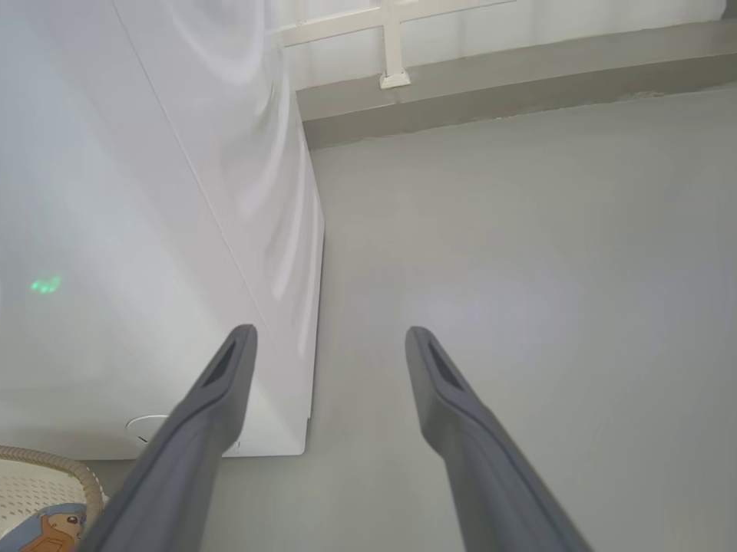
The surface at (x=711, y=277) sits 48.8 centimeters from the camera.
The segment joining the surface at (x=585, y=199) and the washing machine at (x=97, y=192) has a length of 67.0 centimeters.
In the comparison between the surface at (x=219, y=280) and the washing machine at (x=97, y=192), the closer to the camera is the washing machine at (x=97, y=192).
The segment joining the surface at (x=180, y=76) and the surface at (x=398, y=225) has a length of 47.9 centimeters.
